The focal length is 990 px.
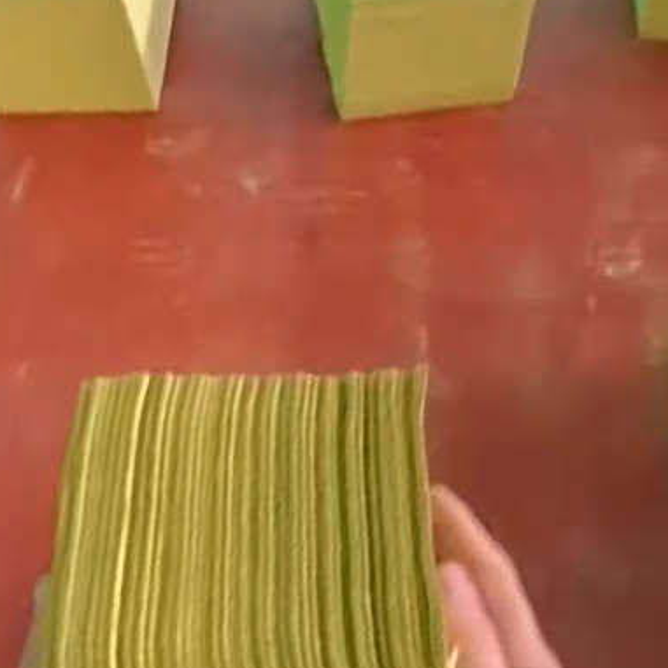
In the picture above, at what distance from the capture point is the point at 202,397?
14.50 inches

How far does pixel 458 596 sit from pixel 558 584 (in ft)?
0.428

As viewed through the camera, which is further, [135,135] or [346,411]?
[135,135]

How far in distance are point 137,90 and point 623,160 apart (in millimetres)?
332

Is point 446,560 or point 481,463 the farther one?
point 481,463

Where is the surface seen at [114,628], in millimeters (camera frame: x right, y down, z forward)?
(-70, 95, 316)

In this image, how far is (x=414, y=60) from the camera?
0.647 m

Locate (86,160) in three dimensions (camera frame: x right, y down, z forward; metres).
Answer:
(-0.170, -0.119, 0.681)

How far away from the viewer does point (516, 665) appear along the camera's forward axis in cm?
35.8

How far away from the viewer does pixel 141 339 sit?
1.926 ft

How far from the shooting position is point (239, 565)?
32.9 centimetres

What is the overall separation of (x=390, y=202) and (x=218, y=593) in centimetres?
37.0

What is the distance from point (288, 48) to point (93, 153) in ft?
0.601

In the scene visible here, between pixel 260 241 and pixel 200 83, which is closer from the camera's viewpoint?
pixel 260 241

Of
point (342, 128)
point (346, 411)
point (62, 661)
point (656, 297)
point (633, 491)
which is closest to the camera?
point (62, 661)

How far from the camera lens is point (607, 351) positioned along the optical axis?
1.868ft

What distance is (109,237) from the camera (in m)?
0.633

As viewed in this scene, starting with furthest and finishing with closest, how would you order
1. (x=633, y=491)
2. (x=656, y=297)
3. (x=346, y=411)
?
(x=656, y=297)
(x=633, y=491)
(x=346, y=411)

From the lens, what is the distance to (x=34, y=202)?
0.657 metres

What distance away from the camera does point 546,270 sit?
0.611 meters

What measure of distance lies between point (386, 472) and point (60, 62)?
434mm

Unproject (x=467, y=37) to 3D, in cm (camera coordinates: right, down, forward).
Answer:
(8.5, -18.8, 63.5)
